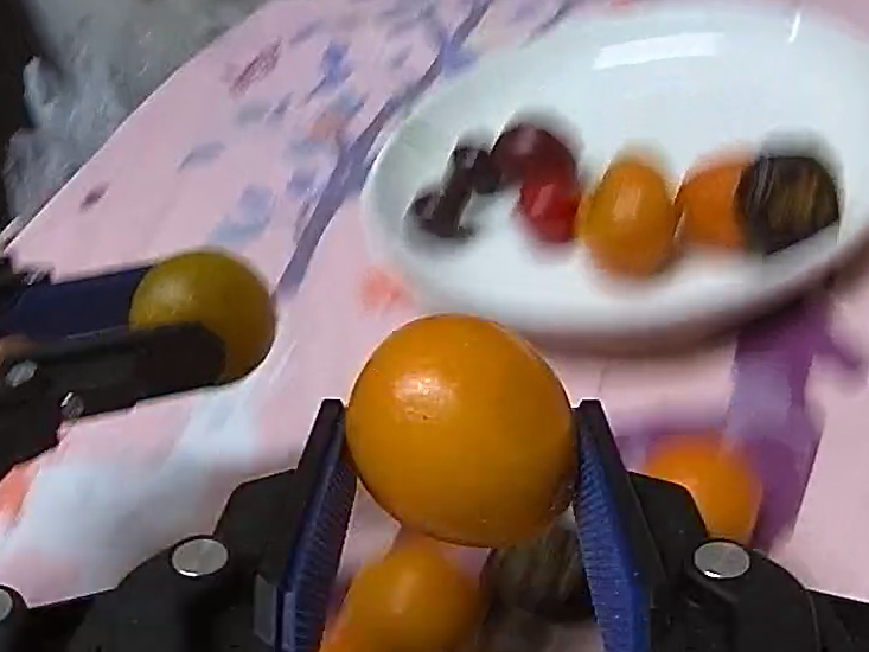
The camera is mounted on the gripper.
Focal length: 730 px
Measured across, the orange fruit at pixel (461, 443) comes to 3.5 centimetres.
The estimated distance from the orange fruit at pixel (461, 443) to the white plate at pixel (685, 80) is 33.3 centimetres.
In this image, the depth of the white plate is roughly 38.6 centimetres.
